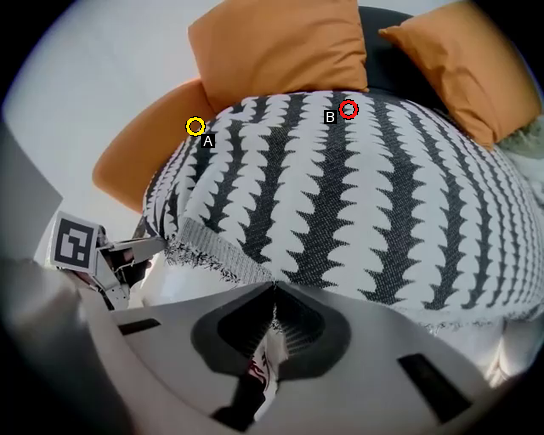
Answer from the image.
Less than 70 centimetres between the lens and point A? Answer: Yes.
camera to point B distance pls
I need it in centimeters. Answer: Approximately 12.7 centimetres.
